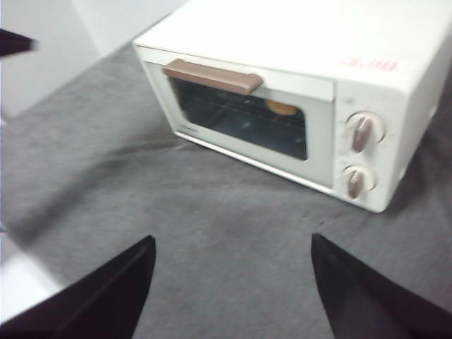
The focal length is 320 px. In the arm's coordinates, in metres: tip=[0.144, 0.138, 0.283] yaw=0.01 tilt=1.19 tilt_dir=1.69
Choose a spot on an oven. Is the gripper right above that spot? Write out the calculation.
Oven: at (282, 99)
Going straight down, the gripper lands: below the picture
Gap right in the picture ≈ 0.031 m
Gap up in the picture ≈ 0.237 m
Picture right, in the arm's axes = (cos(yaw), sin(yaw)) = (cos(0.01), sin(0.01)) = (1.000, 0.010)
Picture up, in the arm's axes = (-sin(yaw), cos(yaw)) = (-0.010, 1.000)
Move = gap right × picture right + gap up × picture up = 0.031 × (1.000, 0.010) + 0.237 × (-0.010, 1.000) = (0.029, 0.237) m
New position = tip + move = (0.144, 0.138) + (0.029, 0.237) = (0.173, 0.375) m
Length of the move = √(0.029² + 0.237²) = 0.239 m
Lined up (within 0.02 m)? 0.239 ≥ 0.02, so no
